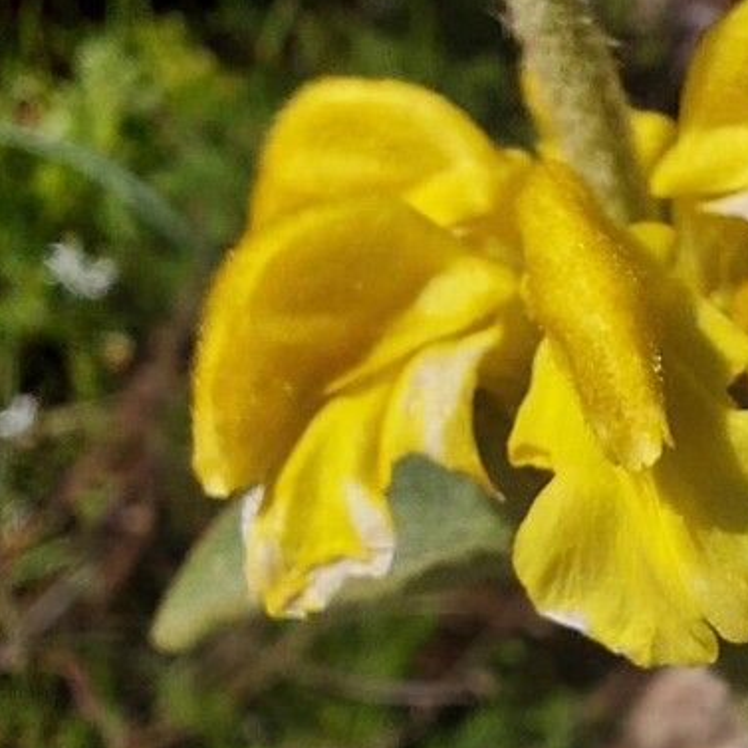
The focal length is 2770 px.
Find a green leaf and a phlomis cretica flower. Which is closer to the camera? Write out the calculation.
Green leaf: at (417, 554), depth ~ 19.6 cm
Phlomis cretica flower: at (592, 316), depth ~ 16.5 cm
Depths: 16.5 < 19.6
Closer to the camera: phlomis cretica flower
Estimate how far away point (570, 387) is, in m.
0.168
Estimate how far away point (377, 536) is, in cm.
17.2
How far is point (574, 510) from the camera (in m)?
0.164
